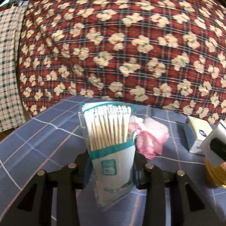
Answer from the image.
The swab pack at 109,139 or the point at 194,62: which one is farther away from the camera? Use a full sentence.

Depth comparison of the swab pack at 109,139 and the point at 194,62: the farther is the point at 194,62.

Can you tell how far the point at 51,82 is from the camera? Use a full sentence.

From the viewpoint of this photo, the point at 51,82 is 53.2 cm away.

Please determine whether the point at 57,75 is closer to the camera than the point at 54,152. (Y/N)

N

